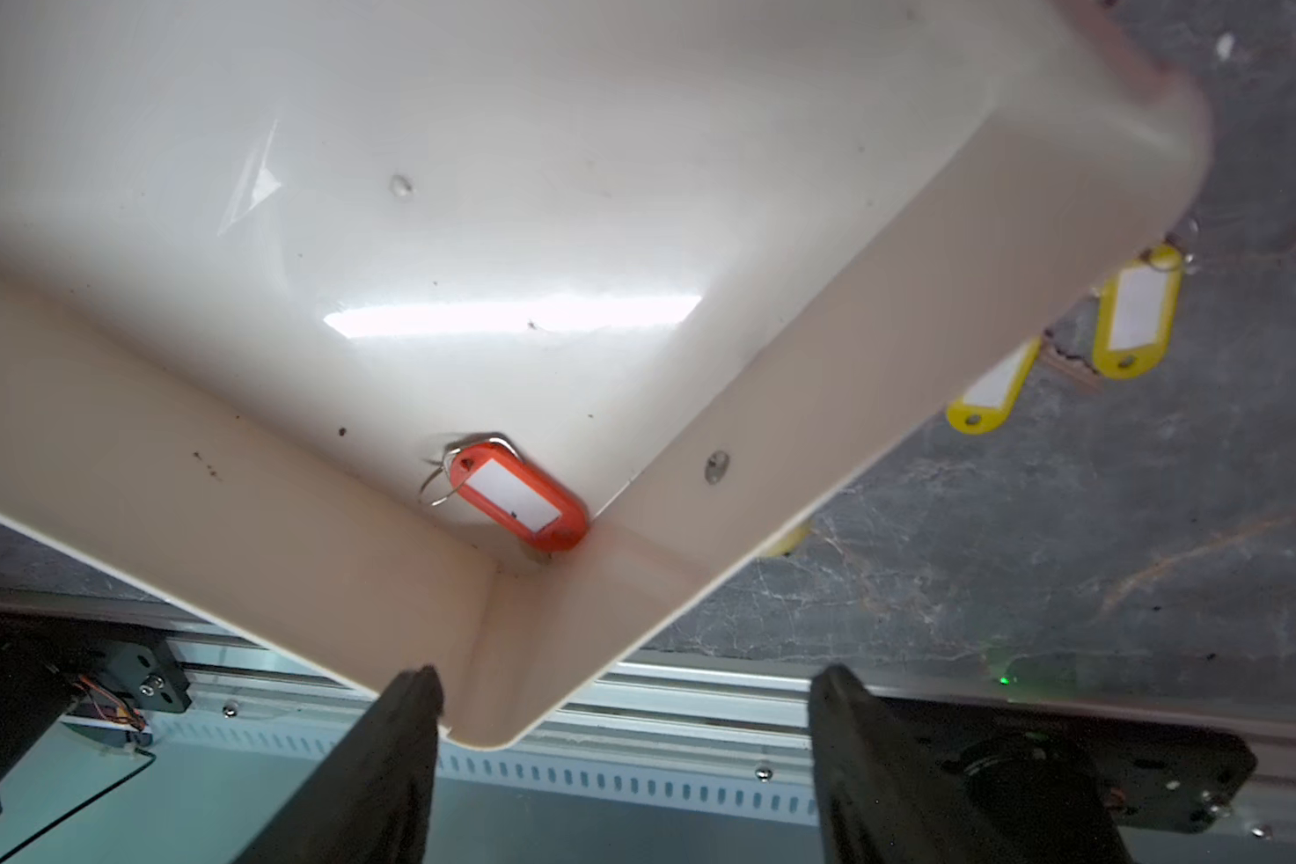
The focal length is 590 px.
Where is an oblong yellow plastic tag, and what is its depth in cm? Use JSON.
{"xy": [1138, 296], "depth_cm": 20.2}
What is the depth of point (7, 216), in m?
0.16
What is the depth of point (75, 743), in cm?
44.3
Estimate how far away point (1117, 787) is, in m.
0.31
